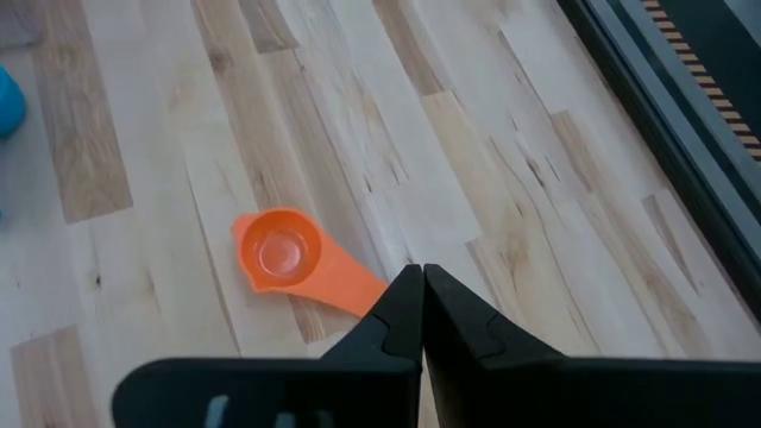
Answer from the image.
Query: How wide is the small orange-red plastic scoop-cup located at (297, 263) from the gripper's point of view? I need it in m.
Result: 0.052 m
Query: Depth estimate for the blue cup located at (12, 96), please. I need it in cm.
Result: 28.7 cm
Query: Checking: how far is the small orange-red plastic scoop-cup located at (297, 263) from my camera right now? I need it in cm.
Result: 29.5 cm
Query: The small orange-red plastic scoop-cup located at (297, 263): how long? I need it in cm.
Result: 10.2 cm
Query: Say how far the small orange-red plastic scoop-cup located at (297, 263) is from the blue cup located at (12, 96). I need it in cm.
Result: 24.9 cm
